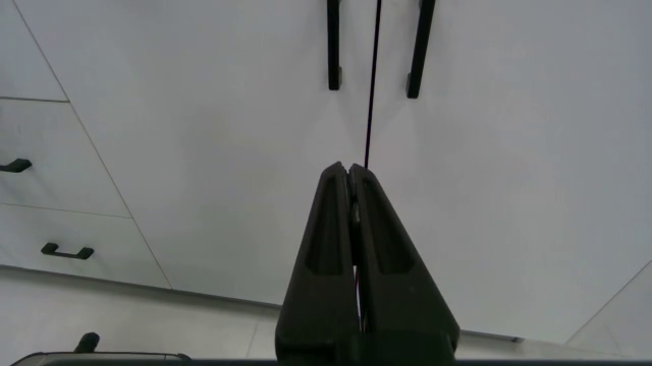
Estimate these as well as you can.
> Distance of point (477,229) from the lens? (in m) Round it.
0.45
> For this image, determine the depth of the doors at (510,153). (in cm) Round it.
37
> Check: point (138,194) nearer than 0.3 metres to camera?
no
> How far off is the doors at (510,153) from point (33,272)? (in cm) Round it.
108
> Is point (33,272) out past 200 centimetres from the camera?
no
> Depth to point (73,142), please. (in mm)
469
